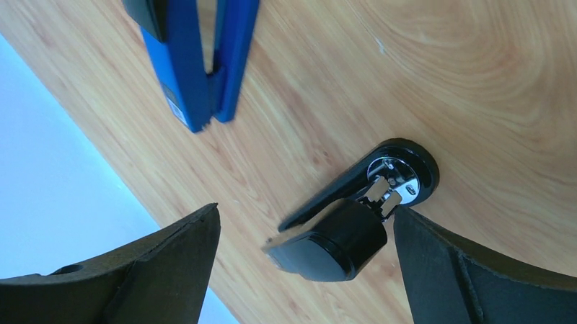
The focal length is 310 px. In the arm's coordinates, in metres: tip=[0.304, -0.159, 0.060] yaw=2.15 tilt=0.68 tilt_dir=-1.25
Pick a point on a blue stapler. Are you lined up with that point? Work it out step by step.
Blue stapler: at (201, 93)
Where the gripper would land if lowered straight down: (350, 170)
Error right in the image ≈ -0.096 m
Error up in the image ≈ 0.023 m
Image right, in the arm's axes = (cos(yaw), sin(yaw)) = (cos(2.15), sin(2.15)) = (-0.547, 0.837)
Image up, in the arm's axes = (-sin(yaw), cos(yaw)) = (-0.837, -0.547)
Move = error right × image right + error up × image up = -0.096 × (-0.547, 0.837) + 0.023 × (-0.837, -0.547) = (0.033, -0.093) m
New position = tip + move = (0.304, -0.159) + (0.033, -0.093) = (0.337, -0.252) m
Distance to move = √(0.033² + (-0.093)²) = 0.099 m
Lined up (within 0.02 m)? 0.099 ≥ 0.02, so no
